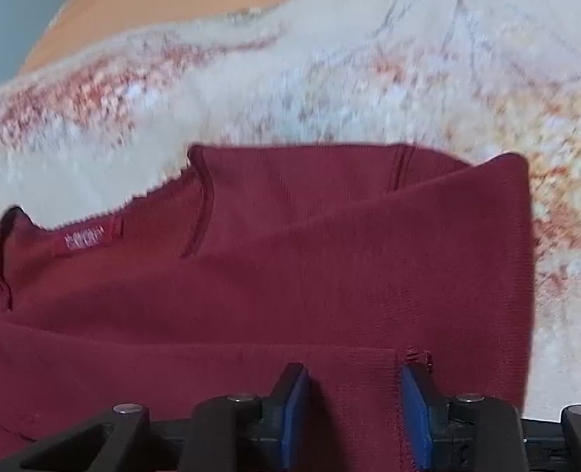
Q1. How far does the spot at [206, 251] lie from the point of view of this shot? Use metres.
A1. 0.226 metres

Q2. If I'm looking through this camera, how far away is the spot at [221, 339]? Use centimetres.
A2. 20.1 centimetres

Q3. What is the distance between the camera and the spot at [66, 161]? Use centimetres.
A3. 31.4 centimetres

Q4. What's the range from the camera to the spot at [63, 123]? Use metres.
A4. 0.326 metres

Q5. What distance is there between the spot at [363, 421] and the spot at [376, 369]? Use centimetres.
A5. 1.6 centimetres

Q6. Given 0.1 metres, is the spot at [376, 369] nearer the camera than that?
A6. no

